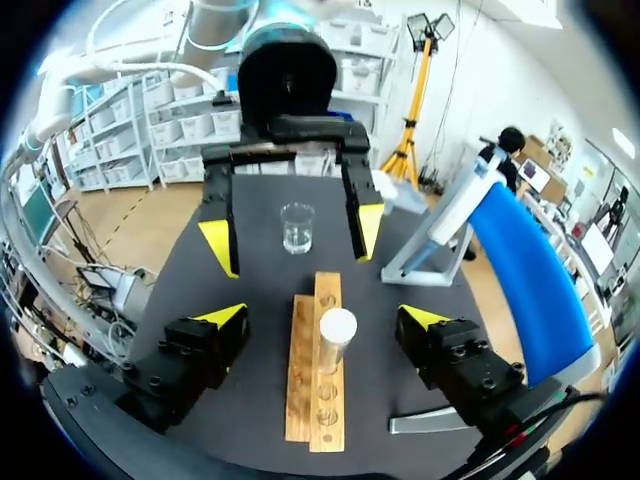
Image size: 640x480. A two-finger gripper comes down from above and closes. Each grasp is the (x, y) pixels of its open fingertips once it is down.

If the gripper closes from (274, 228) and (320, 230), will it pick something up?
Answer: Yes

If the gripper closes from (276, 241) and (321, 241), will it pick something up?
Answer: No

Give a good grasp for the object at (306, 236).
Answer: [[276, 226], [318, 226]]

